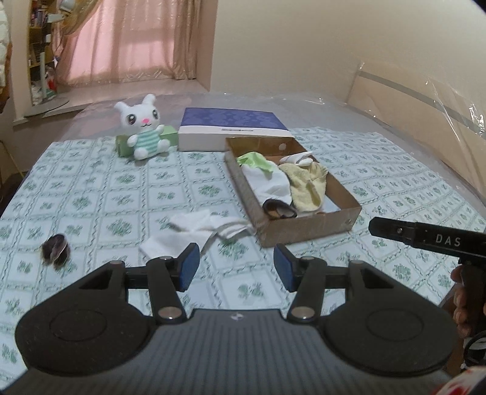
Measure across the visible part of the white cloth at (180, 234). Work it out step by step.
Physical span ≈ 19.2 cm
Endpoints: (140, 244), (244, 219)
Apparent span = √((244 - 140)² + (244 - 219)²) = 107 px
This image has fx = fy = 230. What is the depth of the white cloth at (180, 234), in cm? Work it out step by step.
Distance from the camera = focal length × physical span / apparent span = 230 × 19.2 / 107 = 41.3 cm
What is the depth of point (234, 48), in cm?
125.3
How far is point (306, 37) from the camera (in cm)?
132.1
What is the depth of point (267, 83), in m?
1.47
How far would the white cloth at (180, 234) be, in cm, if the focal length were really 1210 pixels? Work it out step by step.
Distance from the camera = focal length × physical span / apparent span = 1210 × 19.2 / 107 = 217.1 cm
